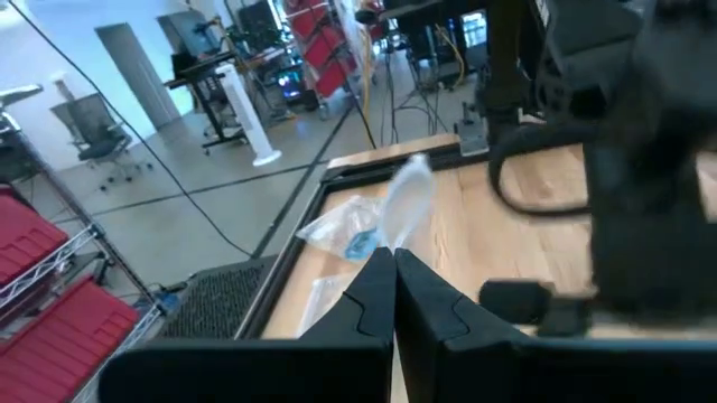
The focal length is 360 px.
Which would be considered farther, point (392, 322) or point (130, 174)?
point (130, 174)

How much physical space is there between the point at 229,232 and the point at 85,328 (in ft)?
4.829

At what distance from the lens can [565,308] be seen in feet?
0.684

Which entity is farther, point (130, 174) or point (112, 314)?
point (130, 174)

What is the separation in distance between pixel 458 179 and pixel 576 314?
46.3 centimetres

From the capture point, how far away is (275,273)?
553 millimetres

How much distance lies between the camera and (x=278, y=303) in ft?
1.696

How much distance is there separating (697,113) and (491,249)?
0.337 m

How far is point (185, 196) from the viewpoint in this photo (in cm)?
340.2

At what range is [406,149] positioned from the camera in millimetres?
817

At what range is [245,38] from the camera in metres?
4.401

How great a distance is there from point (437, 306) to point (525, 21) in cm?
53.6

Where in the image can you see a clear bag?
(406, 206)

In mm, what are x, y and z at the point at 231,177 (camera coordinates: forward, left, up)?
(3501, 1257, 268)

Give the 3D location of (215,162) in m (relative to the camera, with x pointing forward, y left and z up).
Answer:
(4.105, 1.653, 0.479)

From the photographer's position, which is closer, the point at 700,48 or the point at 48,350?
the point at 700,48

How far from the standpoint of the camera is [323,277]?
0.538m

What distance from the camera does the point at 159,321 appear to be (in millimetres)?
1197
